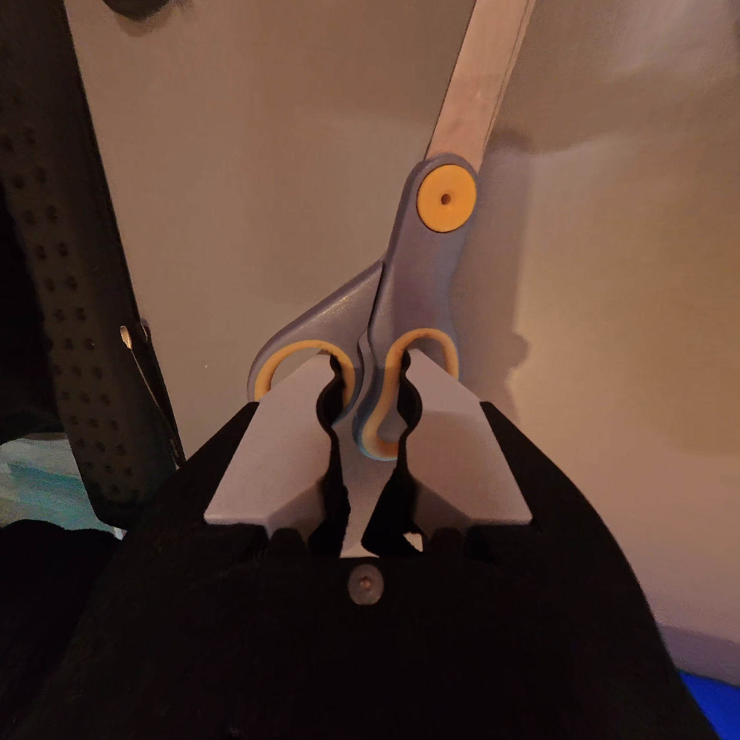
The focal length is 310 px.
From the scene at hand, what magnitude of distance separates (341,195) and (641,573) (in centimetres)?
25.9

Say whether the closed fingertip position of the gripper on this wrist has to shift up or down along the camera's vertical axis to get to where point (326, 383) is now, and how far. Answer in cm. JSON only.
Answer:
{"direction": "down", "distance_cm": 1.9}

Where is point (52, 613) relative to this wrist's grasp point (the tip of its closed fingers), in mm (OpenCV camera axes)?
(-221, 184, 63)

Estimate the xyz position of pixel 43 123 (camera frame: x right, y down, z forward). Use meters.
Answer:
(-0.198, -0.150, 0.189)

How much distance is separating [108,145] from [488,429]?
28.1 centimetres

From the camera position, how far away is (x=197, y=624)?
4.5 centimetres

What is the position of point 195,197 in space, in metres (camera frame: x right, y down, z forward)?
(-0.107, -0.106, 0.191)

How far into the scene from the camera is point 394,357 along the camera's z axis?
0.377ft

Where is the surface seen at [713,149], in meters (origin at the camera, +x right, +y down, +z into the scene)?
(0.130, -0.084, 0.118)

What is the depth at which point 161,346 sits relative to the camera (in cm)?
23.2

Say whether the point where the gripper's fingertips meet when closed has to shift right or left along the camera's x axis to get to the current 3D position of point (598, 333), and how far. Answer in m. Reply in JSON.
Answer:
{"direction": "right", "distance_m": 0.106}

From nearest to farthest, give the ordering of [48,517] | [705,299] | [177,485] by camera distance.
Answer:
[177,485]
[705,299]
[48,517]

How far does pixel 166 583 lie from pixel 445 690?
0.046m

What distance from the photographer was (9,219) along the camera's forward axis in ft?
0.713

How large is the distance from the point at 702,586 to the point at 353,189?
27.2cm

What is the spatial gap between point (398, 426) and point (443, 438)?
53 millimetres

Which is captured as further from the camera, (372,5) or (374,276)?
(372,5)

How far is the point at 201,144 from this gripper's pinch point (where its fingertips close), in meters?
0.155

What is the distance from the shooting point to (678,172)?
0.122 m

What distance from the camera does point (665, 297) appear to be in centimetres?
13.4

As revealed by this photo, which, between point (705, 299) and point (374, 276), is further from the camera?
point (705, 299)

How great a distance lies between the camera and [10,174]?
0.205 m

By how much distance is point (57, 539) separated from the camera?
263mm

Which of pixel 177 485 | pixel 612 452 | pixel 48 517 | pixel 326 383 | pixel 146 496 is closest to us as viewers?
pixel 177 485

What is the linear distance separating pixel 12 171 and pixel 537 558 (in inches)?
13.55

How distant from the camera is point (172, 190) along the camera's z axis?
0.194 metres
